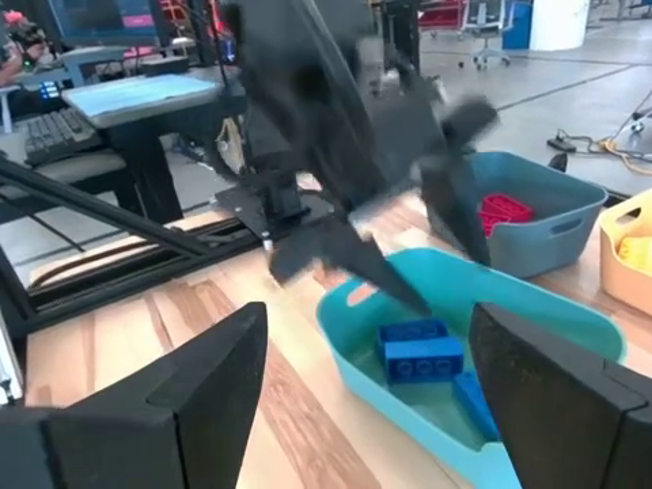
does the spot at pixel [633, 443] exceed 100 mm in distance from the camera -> Nope.
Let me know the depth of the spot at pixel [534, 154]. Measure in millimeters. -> 2917 mm.
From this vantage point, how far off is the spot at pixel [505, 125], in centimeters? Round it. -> 344 cm.
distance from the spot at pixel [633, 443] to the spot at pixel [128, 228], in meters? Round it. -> 0.55 m.
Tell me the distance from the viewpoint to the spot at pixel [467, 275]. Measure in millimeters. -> 394 mm.
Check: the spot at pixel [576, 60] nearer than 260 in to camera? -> Yep.
